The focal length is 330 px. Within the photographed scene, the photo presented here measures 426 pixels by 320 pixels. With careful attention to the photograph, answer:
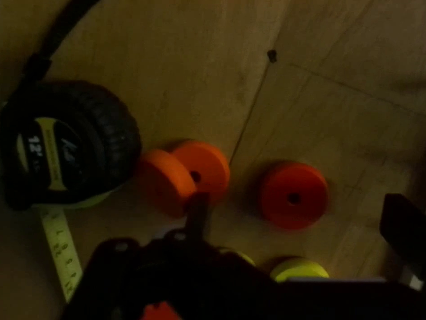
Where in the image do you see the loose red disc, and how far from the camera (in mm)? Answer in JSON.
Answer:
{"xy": [294, 196], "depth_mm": 173}

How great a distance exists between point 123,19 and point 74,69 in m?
0.036

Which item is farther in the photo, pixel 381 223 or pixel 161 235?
pixel 161 235

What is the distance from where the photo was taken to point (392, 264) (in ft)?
0.588

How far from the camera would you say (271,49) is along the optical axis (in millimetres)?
157

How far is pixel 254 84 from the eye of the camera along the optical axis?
163mm

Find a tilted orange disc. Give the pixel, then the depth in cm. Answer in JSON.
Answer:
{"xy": [166, 182], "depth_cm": 16.2}

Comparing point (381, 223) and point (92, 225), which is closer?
point (381, 223)

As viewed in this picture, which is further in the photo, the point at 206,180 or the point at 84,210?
the point at 84,210

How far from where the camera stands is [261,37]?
15.6 centimetres

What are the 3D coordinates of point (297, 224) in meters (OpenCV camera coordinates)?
(0.045, 0.034, 0.174)

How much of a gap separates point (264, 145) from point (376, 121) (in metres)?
0.056

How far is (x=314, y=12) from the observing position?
0.150m

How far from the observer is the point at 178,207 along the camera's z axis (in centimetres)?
16.6

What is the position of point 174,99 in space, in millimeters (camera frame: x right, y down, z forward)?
(-20, -31, 171)

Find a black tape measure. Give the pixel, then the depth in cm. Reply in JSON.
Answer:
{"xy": [68, 141], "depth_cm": 15.4}

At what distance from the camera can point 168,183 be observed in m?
0.161

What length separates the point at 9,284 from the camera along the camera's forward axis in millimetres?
224

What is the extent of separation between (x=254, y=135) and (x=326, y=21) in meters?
0.063

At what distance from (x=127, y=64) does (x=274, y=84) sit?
7.4cm
